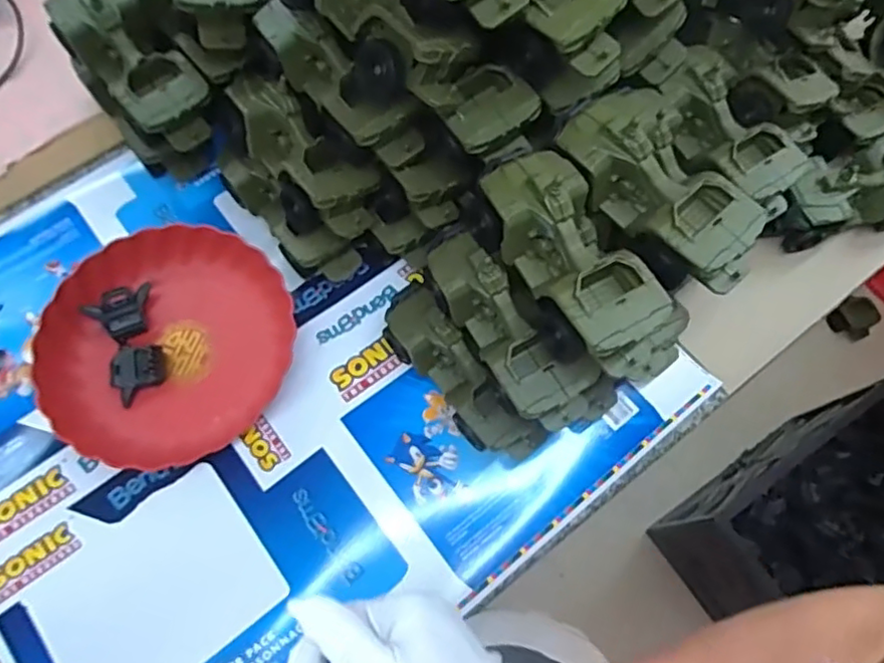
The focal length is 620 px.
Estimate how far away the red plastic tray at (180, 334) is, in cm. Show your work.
Opposite edges: (31, 347), (293, 347)
Real size ≈ 26.3 cm
Size in the image = 293 - 31 = 262 px
Depth = focal length × real size / size in the image = 620 × 26.3 / 262 = 62.2 cm
